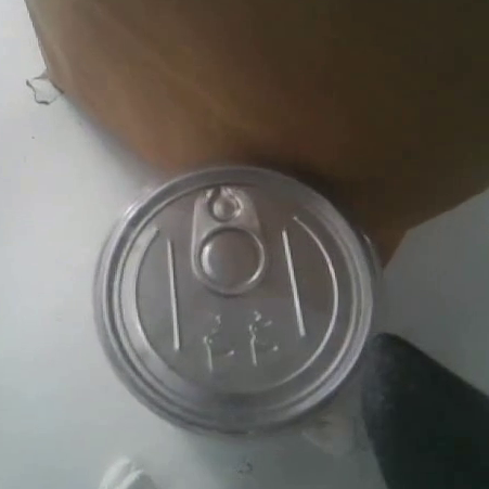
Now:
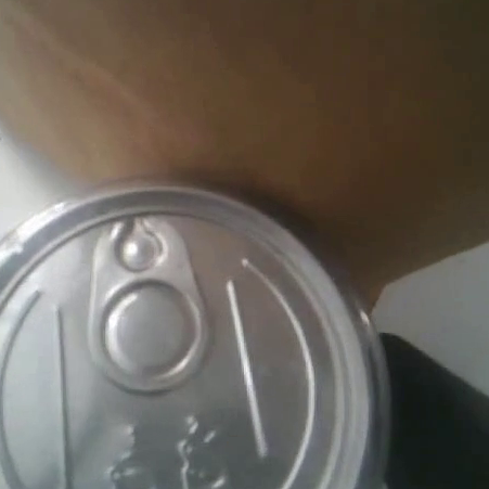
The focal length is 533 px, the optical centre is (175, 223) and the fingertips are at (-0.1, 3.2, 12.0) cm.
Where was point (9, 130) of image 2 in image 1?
[89, 118]
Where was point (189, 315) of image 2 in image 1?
[257, 249]
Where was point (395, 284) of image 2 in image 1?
[406, 242]
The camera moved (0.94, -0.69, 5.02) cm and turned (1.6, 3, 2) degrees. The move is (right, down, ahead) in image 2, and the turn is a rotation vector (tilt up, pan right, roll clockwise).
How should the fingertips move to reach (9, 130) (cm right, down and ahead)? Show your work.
Same point in image 1: (89, 118)
Lens distortion: small
With the camera's turn undone = (89, 118) rotated by (-1.6, -3, -2) degrees = (57, 136)
Disparity in x = 57 - 9 = 48 px
Pixels from centre = 57 - 175 = -118 px
Depth = (focal length * move right - pixels from centre * move ahead) / disparity = (533 * 0.94 - (-118) * 5.02) / 48 = (501.02 - (-592.36)) / 48 = 1093.38 / 48 = 22.8 cm
Right of the camera = (x - centre x) * depth / focal length = (9 - 175) * 22.8 / 533 = -7.1 cm
Down from the camera = (y - centre y) * depth / focal length = (130 - 223) * 22.8 / 533 = -4.0 cm
Offset = (right, down, depth) - fingertips = (-7.1, -4.0, 22.8) - (-0.1, 3.2, 12.0) = (-7.0, -7.2, 10.8) cm
Would the fingertips close on that exact spot? no
